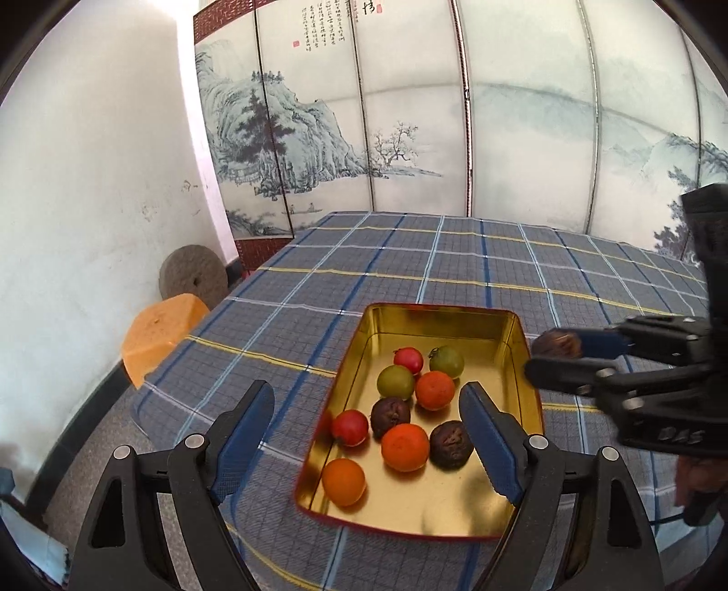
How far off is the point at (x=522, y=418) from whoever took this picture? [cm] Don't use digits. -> Twenty-two centimetres
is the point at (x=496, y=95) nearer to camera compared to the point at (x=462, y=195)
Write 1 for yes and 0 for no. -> 1
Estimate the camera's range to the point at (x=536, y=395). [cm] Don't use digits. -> Twenty centimetres
